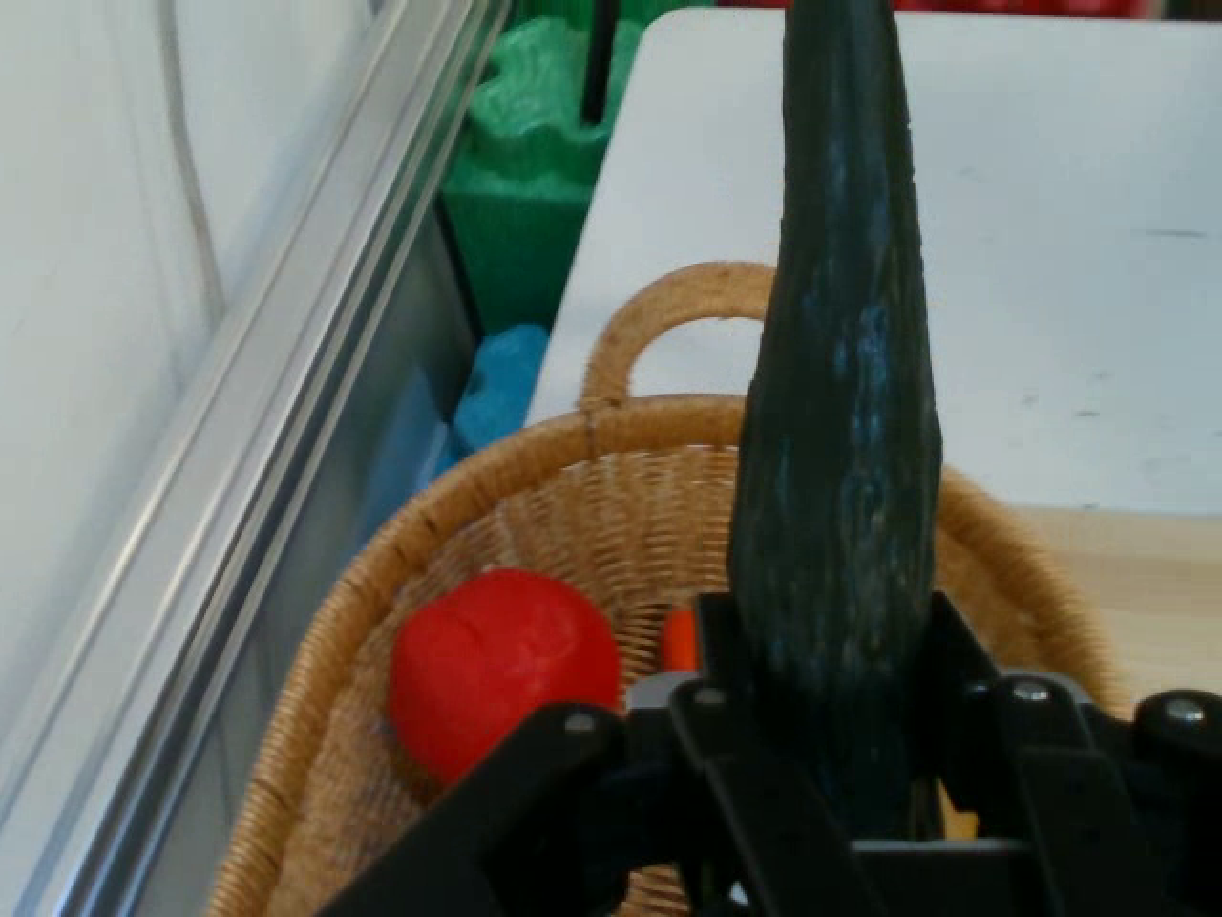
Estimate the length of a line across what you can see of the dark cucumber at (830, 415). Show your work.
Physical span ≈ 2.6 cm
Edges: (748, 412), (936, 421)
Span in the image = sqrt((936 - 748)^2 + (421 - 412)^2) = 188 px
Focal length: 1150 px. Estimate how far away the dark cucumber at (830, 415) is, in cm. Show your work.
Depth = focal length * physical span / span in the image = 1150 * 2.6 / 188 = 15.9 cm
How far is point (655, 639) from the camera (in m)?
0.446
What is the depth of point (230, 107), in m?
0.637
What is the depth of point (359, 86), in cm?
72.3
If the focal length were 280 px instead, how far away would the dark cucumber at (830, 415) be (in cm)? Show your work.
Depth = focal length * physical span / span in the image = 280 * 2.6 / 188 = 3.9 cm
